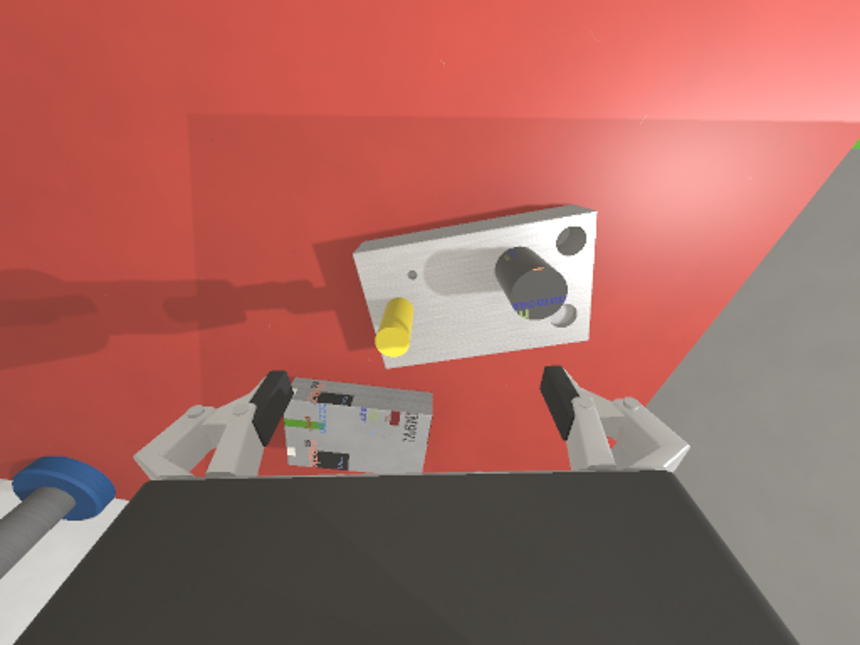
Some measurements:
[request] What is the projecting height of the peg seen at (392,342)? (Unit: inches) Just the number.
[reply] 2
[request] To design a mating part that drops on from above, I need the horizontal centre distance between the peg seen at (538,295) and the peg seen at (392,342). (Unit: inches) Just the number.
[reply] 3
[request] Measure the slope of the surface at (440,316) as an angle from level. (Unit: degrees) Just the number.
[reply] 0
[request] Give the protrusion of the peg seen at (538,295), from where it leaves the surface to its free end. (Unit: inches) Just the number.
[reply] 2
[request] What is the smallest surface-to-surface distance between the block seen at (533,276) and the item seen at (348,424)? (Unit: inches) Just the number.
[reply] 2
